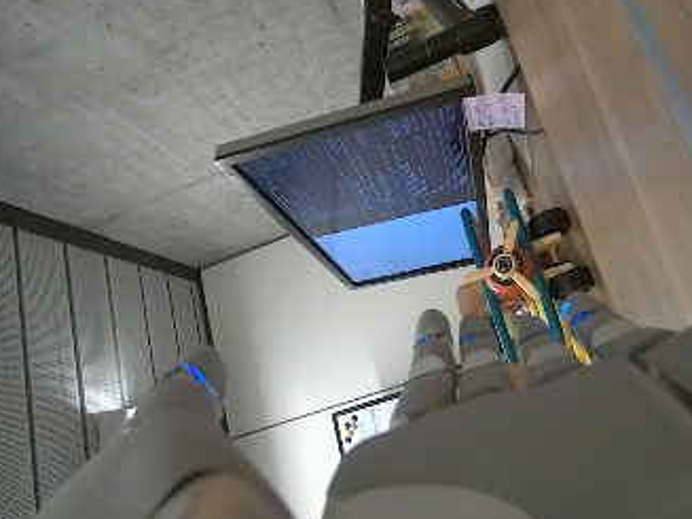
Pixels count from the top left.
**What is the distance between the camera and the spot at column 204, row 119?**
1.63 m

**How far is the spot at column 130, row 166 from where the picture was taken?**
1.76 m

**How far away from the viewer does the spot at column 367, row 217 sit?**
0.87 m

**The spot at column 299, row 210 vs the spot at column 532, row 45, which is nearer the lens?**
the spot at column 532, row 45

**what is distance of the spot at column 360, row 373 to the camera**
2.32 m

